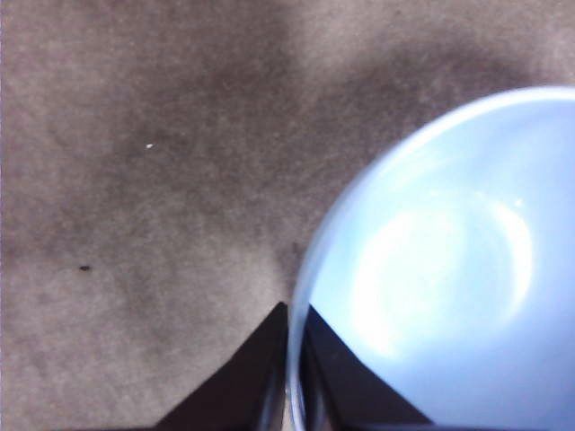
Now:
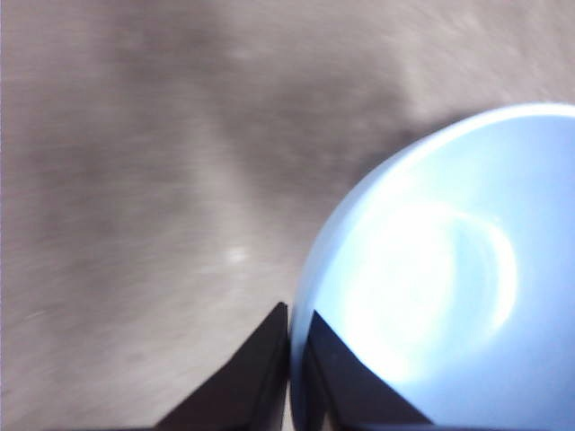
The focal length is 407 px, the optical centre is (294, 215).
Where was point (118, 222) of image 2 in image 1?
[298, 21]
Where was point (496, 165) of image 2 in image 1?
out of view
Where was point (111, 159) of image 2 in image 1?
out of view
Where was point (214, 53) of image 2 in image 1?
out of view
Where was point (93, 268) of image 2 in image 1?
[249, 94]
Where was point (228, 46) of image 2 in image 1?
out of view
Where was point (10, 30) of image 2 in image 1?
out of view
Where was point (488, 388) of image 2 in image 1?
out of view
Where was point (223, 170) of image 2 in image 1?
out of view
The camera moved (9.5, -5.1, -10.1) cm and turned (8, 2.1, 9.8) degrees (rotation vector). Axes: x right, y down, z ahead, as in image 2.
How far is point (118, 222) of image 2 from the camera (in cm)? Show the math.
In image 1: (298, 21)
Lens distortion: small
Corrected for the turn = (298, 21) rotated by (-8, -2.1, -9.8) degrees = (257, 90)
Parallax in x = 257 − 118 = 139 px
Pixels from centre = 257 − 294 = -37 px
Depth = (focal length × move right − pixels from centre × move ahead) ÷ parallax = (407 × 9.5 − (-37) × (-10.1)) ÷ 139 = (3866.5 − 373.7) ÷ 139 = 3492.8 ÷ 139 = 25.1 cm
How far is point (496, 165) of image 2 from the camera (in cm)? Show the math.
In image 1: out of view, so can't triangulate
Depth by eye ≈ 14.5 cm
